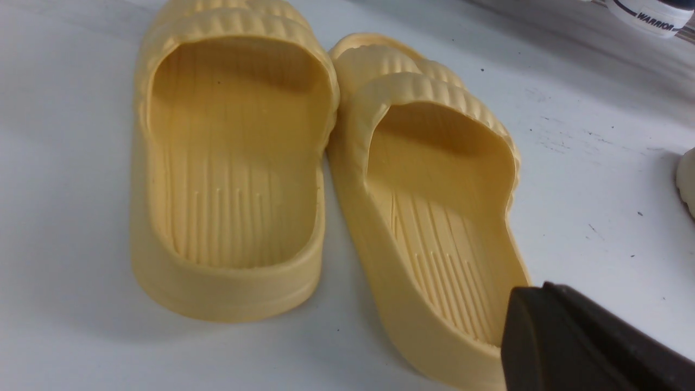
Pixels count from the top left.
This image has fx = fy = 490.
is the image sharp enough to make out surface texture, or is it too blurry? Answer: It's a bit soft, but ridges and other surface texture are still visible.
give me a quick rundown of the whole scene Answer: A pair of pale yellow slip-on shoes sits on a whitish, scuffed surface, with their heel ends toward the camera. A dark gripper part shows at the bottom right. Other items are cut off at the top right and right edges, including a white one with dark lettering.
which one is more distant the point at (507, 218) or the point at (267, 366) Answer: Between the point at (507, 218) and the point at (267, 366), the object deeper in the scene is the point at (507, 218).
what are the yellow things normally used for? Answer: Wearing on the feet
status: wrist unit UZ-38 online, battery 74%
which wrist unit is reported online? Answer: UZ-38
